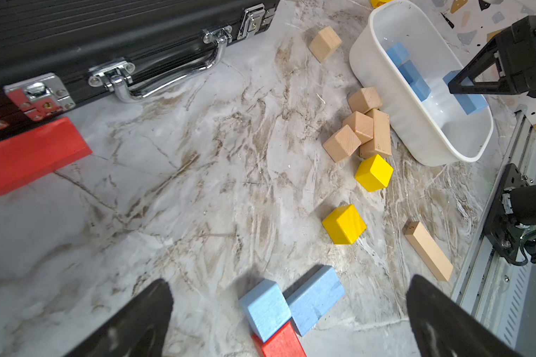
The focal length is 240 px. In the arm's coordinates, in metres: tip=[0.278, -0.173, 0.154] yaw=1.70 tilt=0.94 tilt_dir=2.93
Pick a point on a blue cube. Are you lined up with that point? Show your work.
Blue cube: at (263, 302)
Spot straight below the gripper: (224, 273)
Error right in the picture ≈ 0.028 m
Error up in the picture ≈ -0.020 m
Picture right, in the arm's axes = (cos(yaw), sin(yaw)) = (cos(1.70), sin(1.70)) = (-0.129, 0.992)
Picture up, in the arm's axes = (-sin(yaw), cos(yaw)) = (-0.992, -0.129)
Move = error right * picture right + error up * picture up = 0.028 * (-0.129, 0.992) + (-0.020) * (-0.992, -0.129) = (0.016, 0.030) m
Target = tip + move = (0.278, -0.173) + (0.016, 0.030) = (0.294, -0.143) m
Length of the move = sqrt(0.016^2 + 0.030^2) = 0.034 m
Lined up (within 0.02 m)? 0.034 >= 0.02, so no
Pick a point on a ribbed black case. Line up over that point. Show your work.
Ribbed black case: at (64, 3)
Spot straight below the gripper: (224, 273)
Error right in the picture ≈ -0.141 m
Error up in the picture ≈ 0.169 m
Picture right, in the arm's axes = (cos(yaw), sin(yaw)) = (cos(1.70), sin(1.70)) = (-0.129, 0.992)
Picture up, in the arm's axes = (-sin(yaw), cos(yaw)) = (-0.992, -0.129)
Move = error right * picture right + error up * picture up = -0.141 * (-0.129, 0.992) + 0.169 * (-0.992, -0.129) = (-0.149, -0.162) m
Target = tip + move = (0.278, -0.173) + (-0.149, -0.162) = (0.129, -0.335) m
Length of the move = sqrt((-0.149)^2 + (-0.162)^2) = 0.220 m
Already lined up (within 0.02 m)? 0.220 >= 0.02, so no
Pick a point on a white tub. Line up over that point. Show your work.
White tub: at (444, 136)
Spot straight below the gripper: (224, 273)
Error right in the picture ≈ 0.252 m
Error up in the picture ≈ 0.147 m
Picture right, in the arm's axes = (cos(yaw), sin(yaw)) = (cos(1.70), sin(1.70)) = (-0.129, 0.992)
Picture up, in the arm's axes = (-sin(yaw), cos(yaw)) = (-0.992, -0.129)
Move = error right * picture right + error up * picture up = 0.252 * (-0.129, 0.992) + 0.147 * (-0.992, -0.129) = (-0.178, 0.231) m
Target = tip + move = (0.278, -0.173) + (-0.178, 0.231) = (0.100, 0.058) m
Length of the move = sqrt((-0.178)^2 + 0.231^2) = 0.292 m
Already lined up (within 0.02 m)? 0.292 >= 0.02, so no
